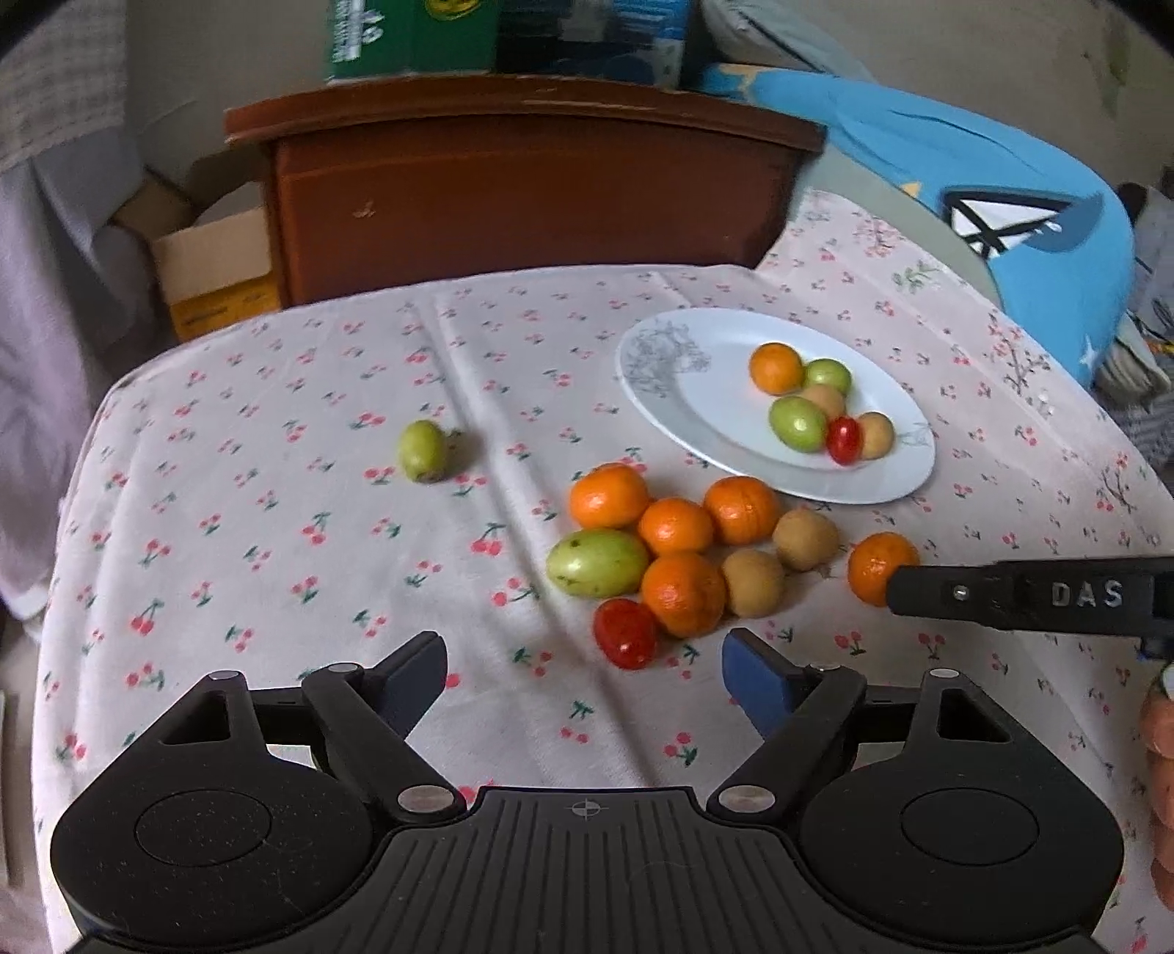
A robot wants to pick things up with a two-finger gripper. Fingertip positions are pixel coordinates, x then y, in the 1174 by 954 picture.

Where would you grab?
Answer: [[379, 467], [470, 454]]

